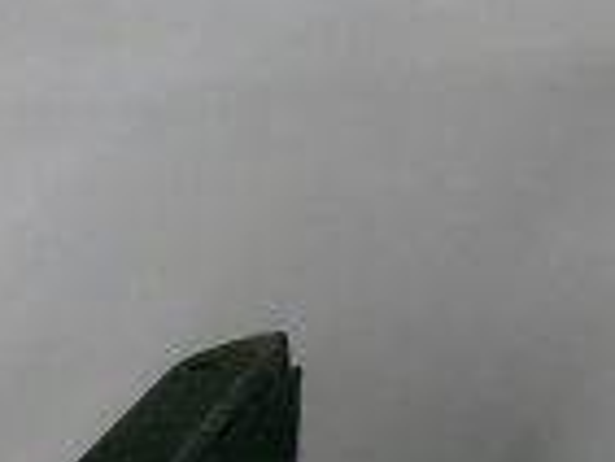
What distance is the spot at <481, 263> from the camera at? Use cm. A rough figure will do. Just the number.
17
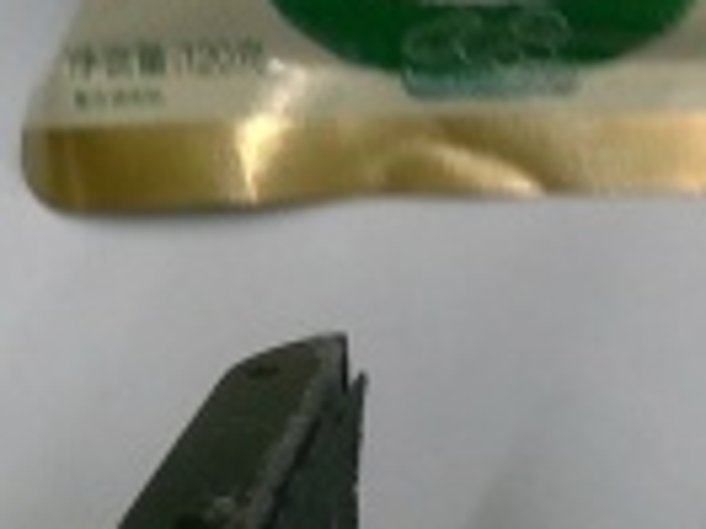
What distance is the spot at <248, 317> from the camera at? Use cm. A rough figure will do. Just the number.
15
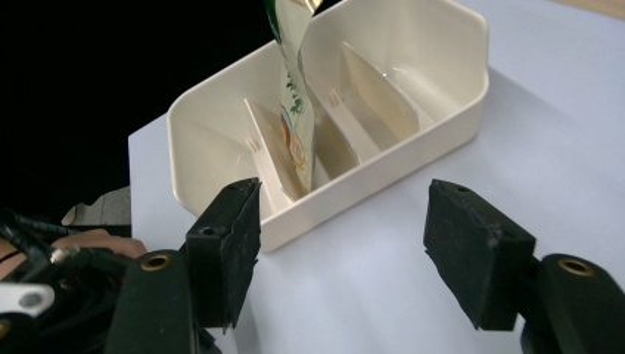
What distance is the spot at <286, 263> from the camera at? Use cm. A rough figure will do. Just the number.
26
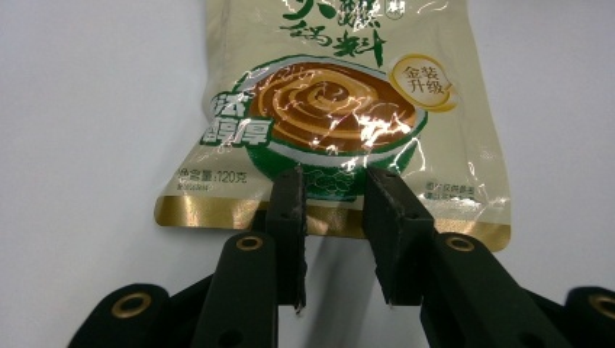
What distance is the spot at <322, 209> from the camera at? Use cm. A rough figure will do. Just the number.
10
